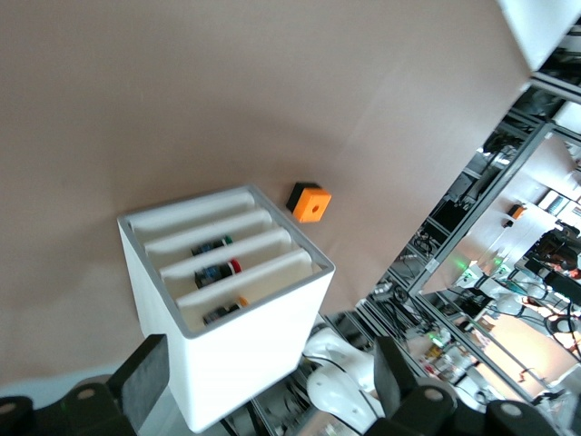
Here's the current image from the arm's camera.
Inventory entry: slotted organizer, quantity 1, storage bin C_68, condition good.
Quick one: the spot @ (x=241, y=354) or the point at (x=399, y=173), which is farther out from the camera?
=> The point at (x=399, y=173).
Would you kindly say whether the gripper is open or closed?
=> It is open.
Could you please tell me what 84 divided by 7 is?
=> 84 divided by 7 is 12.
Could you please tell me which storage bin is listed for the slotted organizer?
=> The listed storage bin is C_68.
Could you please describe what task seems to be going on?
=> Apparently sorting or handling small objects.
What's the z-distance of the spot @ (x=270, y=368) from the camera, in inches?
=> About 27.9 inches.
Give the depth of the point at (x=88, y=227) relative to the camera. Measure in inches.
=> About 24.2 inches.
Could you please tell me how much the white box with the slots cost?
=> I can't tell from the photo.
